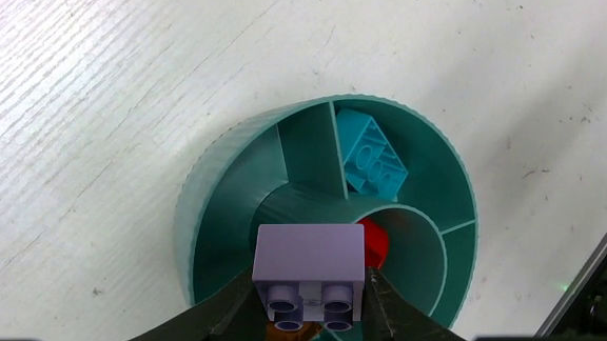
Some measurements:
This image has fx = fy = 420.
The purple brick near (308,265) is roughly 3 cm across.
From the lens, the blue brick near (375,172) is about 22 cm away.
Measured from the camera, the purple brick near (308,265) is 12 cm away.
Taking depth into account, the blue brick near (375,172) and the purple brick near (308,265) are 12 cm apart.
